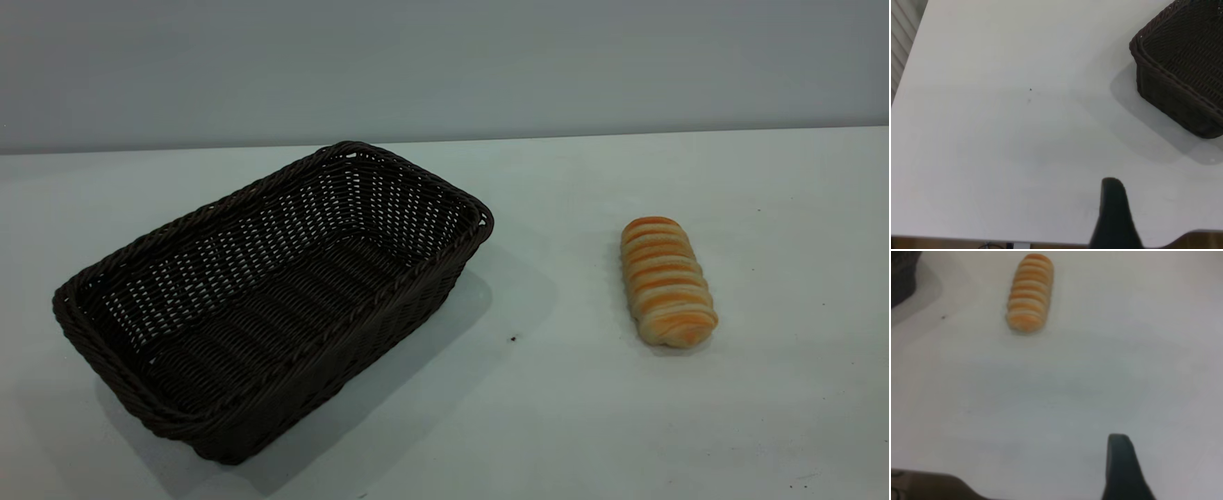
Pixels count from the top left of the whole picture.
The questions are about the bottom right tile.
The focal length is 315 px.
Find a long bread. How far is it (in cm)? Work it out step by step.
Pixel: (1029, 293)
Endpoints: (1011, 288), (1050, 297)
Apparent size = sqrt((1050 - 1011)^2 + (297 - 288)^2) = 40 px
True size ≈ 6.3 cm
Depth = focal length * true size / apparent size = 315 * 6.3 / 40 = 49.6 cm
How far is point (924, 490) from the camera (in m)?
0.397
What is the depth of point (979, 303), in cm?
53.1
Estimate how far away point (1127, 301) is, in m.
0.536
